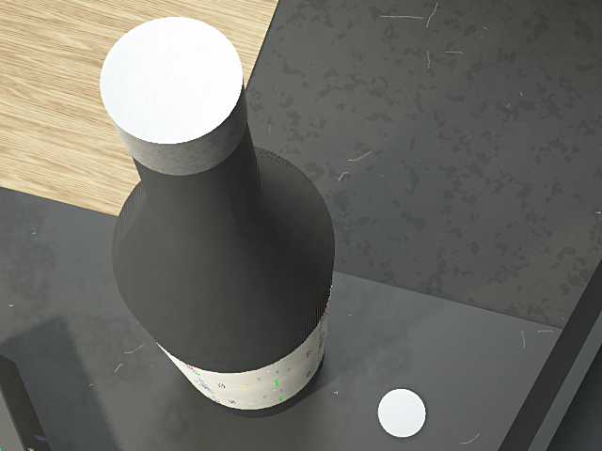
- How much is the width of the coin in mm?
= 25
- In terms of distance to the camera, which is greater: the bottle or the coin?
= coin
